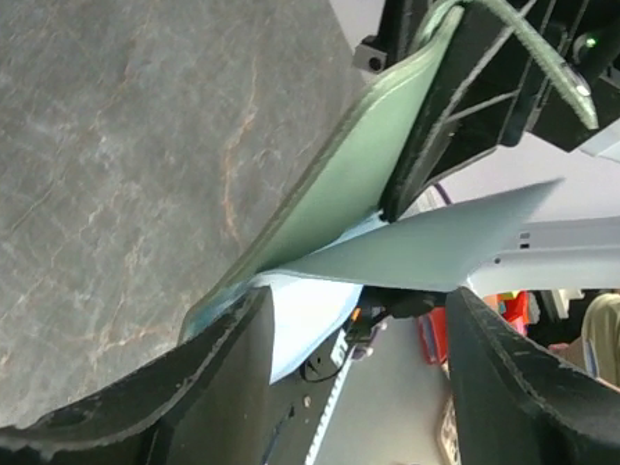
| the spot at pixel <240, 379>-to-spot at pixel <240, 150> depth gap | 0.436m. |
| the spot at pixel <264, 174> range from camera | 0.566m. |
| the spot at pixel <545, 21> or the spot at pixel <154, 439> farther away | The spot at pixel <545, 21>. |
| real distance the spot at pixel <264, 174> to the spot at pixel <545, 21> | 0.382m. |
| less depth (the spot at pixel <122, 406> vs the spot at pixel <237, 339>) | The spot at pixel <122, 406>. |
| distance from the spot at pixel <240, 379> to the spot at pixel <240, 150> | 0.449m. |
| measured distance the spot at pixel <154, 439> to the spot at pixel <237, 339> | 0.041m. |
